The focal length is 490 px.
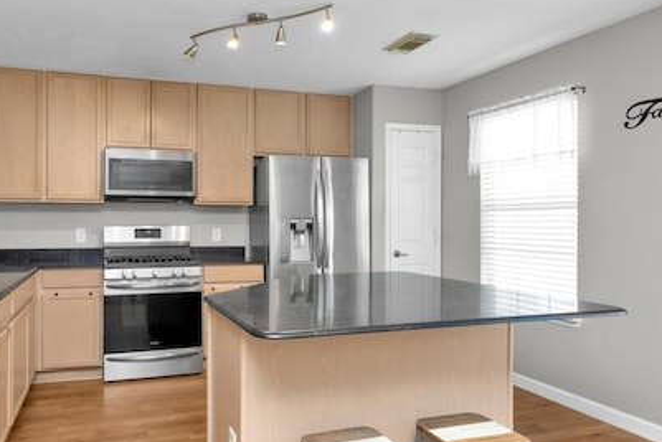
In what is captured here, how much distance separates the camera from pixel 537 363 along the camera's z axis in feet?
12.5

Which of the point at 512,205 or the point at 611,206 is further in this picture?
the point at 512,205

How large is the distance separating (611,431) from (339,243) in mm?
2200

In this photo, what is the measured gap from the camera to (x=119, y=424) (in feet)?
9.16

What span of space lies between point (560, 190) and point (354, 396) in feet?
8.14

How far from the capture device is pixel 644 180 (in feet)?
10.5

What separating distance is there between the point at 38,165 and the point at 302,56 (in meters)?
2.22

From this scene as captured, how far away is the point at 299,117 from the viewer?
4579 millimetres

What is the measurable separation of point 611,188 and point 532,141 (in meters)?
0.68

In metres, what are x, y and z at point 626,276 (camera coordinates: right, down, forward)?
(1.73, 0.34, 3.27)

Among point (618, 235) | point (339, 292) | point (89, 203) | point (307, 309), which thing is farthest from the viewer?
point (89, 203)

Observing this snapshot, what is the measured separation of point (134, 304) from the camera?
3604 millimetres

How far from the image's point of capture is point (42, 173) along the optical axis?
11.9 feet

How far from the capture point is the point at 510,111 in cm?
403

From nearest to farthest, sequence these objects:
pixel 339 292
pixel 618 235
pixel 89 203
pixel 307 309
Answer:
pixel 307 309
pixel 339 292
pixel 618 235
pixel 89 203

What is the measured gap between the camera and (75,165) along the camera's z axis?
374cm

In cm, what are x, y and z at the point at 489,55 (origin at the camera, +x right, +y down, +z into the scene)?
(111, -120, 385)

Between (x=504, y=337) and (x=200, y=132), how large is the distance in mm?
2988

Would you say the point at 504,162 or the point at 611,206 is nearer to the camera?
the point at 611,206

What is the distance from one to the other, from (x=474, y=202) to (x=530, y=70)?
42.6 inches

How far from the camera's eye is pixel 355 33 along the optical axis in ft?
10.7

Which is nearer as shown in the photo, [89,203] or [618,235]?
[618,235]

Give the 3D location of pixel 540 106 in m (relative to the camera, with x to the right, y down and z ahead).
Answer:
(1.45, -0.81, 3.81)
